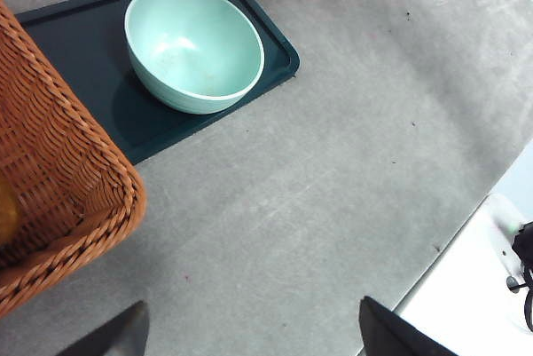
**What's the horizontal offset of the wicker basket near (81, 193) from the tool tip in this view? Tell me briefly.**
Estimate: 13.0 cm to the left.

**Looking at the image, how far left or right of the fingertips is the teal bowl near (197, 53)? Tell me briefly.**
5.9 cm to the left, more or less.

**How far forward is the wicker basket near (81, 193), measured from the fingertips along where the gripper points? Tell me briefly.**
17.9 cm in the pointing direction.

